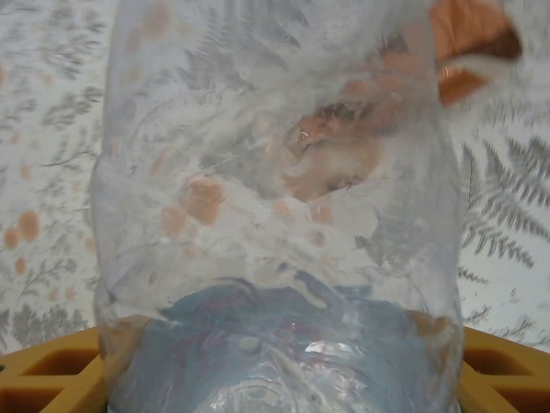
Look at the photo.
What depth does the camera see pixel column 131, row 71 at? Report lengths in millimetres. Digits only.
355
Report the point-to-point distance between pixel column 131, row 71 and pixel column 102, row 36. Report lengths in millimetres. Digits only.
55
i need the depth for pixel column 99, row 258
Report lengths in millimetres. Digits only.
365
What depth would a depth sensor at the camera report for pixel column 40, row 307? Report lengths in millimetres. Digits only.
415
depth of pixel column 455, row 150
Report lengths in millimetres. Digits only.
238
Which is nearer in depth, pixel column 171, row 22 or pixel column 38, row 278?
pixel column 171, row 22
